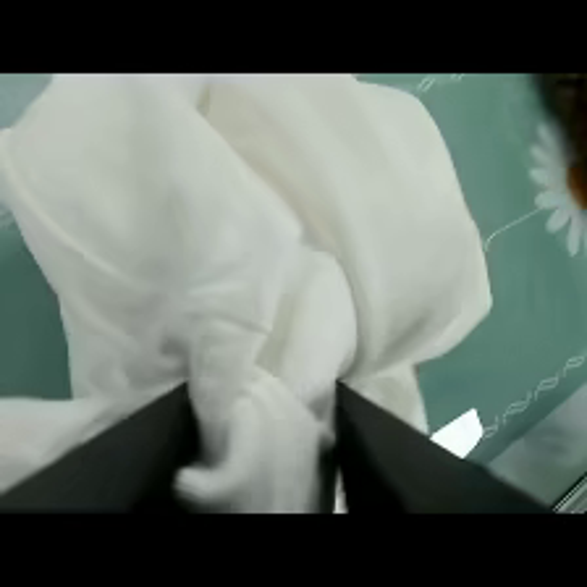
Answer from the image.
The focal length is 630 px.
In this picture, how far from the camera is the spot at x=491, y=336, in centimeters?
42.1
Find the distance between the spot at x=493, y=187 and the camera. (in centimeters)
43.2
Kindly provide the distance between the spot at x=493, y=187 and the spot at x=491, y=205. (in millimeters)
13
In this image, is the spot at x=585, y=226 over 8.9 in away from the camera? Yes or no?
yes
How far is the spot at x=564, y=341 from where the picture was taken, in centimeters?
45.8
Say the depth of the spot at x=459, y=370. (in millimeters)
405
